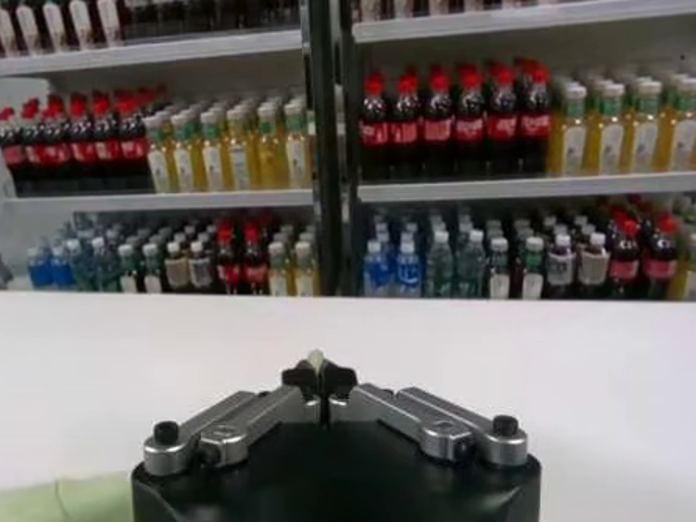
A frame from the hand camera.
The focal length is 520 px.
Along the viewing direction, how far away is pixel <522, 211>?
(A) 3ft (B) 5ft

(B)

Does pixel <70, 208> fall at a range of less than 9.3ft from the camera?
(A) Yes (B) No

(A)

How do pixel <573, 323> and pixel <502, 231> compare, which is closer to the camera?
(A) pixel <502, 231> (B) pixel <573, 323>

(B)

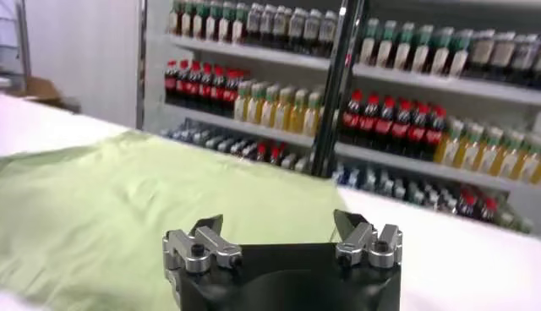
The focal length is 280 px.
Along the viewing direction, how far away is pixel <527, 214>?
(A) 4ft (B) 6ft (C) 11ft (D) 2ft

(A)

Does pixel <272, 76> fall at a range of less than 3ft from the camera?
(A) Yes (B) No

(B)

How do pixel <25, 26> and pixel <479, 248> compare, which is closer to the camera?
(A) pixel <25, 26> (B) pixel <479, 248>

(B)

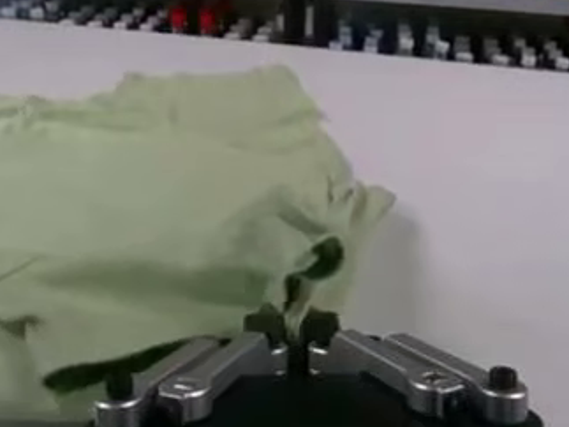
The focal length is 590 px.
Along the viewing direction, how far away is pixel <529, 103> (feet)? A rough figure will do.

2ft.

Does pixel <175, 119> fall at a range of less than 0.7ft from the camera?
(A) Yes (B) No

(B)

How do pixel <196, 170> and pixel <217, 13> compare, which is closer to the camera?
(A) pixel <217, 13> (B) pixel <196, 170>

(B)

